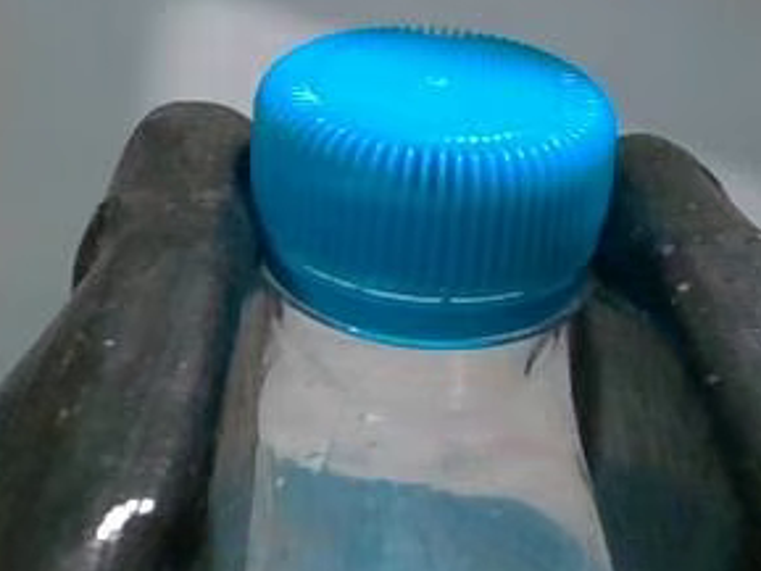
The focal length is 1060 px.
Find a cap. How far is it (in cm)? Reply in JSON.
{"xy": [433, 169], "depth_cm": 7.4}
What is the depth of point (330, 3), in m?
0.203
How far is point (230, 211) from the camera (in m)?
0.079
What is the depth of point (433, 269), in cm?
7.6
